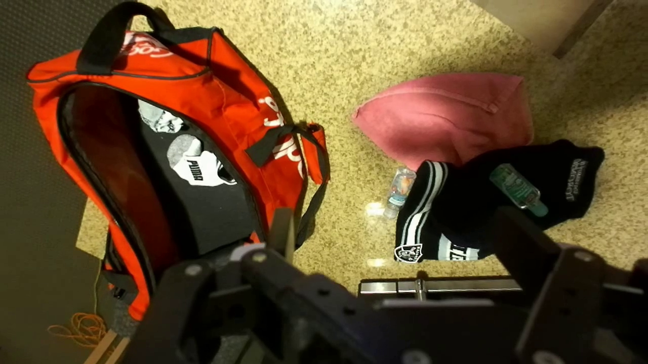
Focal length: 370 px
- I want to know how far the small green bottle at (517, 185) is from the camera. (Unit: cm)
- It's about 58.8 cm away.
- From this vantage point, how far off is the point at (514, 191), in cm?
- That's 59.4 cm.
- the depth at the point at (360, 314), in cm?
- 8.4 cm, roughly.
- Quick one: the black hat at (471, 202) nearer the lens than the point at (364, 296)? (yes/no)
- Yes.
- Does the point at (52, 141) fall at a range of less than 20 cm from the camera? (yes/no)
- No.
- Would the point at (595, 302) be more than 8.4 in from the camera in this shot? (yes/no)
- No.
